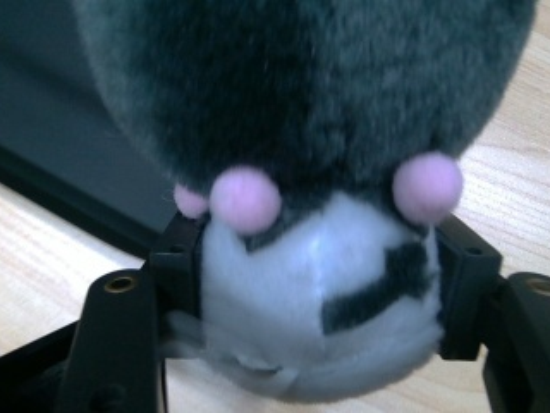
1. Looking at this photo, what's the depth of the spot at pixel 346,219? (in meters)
0.067 meters
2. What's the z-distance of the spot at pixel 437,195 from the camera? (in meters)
0.065 meters
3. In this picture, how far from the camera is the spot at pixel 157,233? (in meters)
0.187 meters
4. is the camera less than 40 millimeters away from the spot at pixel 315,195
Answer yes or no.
no
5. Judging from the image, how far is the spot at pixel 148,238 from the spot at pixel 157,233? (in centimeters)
0.5 centimeters
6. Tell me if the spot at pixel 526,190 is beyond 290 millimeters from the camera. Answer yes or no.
no
